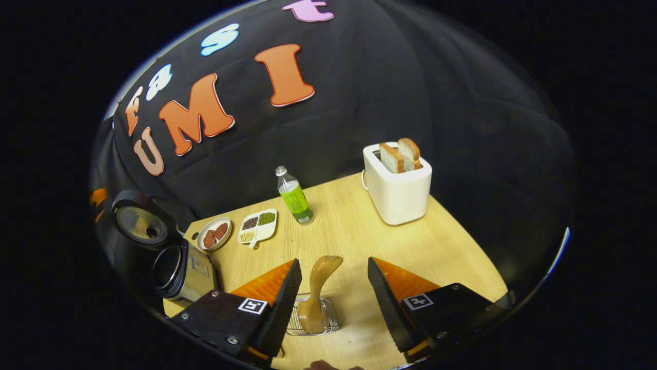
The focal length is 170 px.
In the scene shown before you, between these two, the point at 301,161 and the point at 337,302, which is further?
the point at 301,161

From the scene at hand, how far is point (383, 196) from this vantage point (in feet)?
1.127

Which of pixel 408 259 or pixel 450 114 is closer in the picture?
pixel 408 259

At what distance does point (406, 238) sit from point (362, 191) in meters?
0.247

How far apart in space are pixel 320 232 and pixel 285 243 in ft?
0.355

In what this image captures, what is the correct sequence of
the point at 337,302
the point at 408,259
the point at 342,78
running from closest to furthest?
the point at 337,302
the point at 408,259
the point at 342,78

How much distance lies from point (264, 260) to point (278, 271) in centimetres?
34.3

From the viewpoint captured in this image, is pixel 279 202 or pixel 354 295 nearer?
pixel 354 295

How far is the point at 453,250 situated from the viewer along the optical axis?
0.259 m

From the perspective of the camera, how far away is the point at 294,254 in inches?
15.21

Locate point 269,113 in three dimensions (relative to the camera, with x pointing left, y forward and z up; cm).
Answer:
(21.2, 49.9, 30.0)

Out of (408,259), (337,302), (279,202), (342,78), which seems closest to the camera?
(337,302)

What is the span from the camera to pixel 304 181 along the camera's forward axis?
67.9 cm

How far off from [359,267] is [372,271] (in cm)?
22.1

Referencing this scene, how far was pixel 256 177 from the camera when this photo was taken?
0.633 meters

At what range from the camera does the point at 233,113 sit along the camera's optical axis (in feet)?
1.531

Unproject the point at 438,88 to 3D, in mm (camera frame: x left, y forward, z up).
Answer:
(-456, 439, 468)

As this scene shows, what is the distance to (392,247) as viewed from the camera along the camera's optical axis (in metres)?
0.330

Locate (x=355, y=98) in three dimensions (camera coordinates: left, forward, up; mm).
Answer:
(-97, 512, 368)

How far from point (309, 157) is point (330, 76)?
0.365m

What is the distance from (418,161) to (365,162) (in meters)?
0.173

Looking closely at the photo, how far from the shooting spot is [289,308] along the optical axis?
0.083 m

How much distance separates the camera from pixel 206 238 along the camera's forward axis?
50.7 cm
